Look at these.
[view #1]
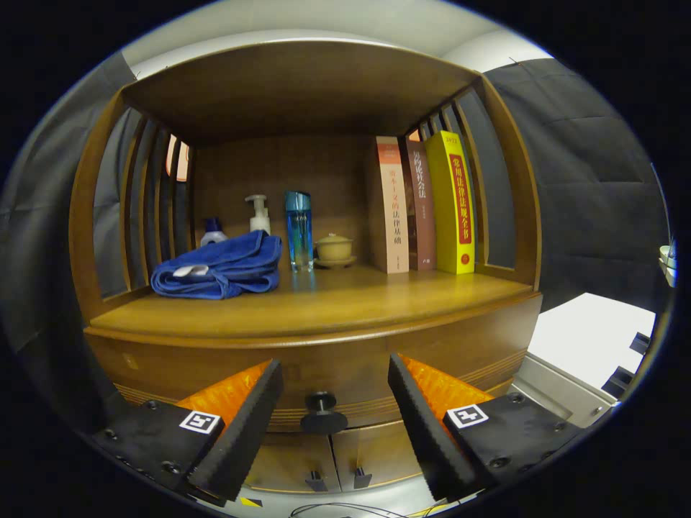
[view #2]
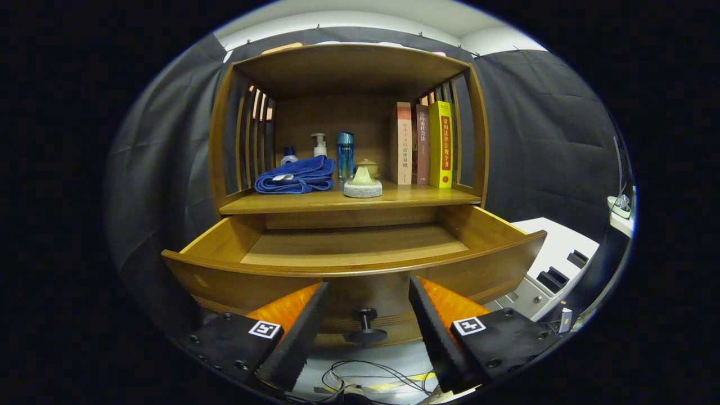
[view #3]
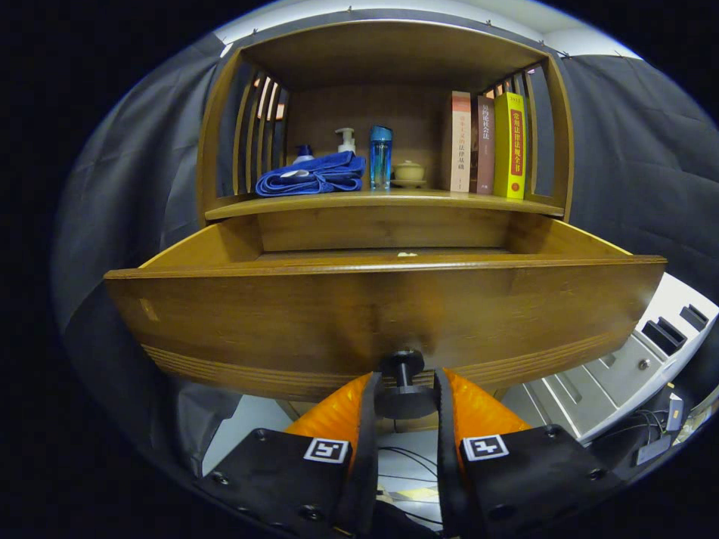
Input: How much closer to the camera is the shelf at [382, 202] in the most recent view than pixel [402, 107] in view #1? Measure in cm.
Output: 8.7 cm
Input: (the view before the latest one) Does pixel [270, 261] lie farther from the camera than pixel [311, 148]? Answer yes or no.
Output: no
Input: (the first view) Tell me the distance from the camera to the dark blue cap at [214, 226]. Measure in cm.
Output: 45.1 cm
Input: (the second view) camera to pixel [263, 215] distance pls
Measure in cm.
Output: 44.6 cm
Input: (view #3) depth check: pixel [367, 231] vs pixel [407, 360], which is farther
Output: pixel [367, 231]
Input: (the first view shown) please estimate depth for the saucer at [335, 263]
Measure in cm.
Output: 46.3 cm
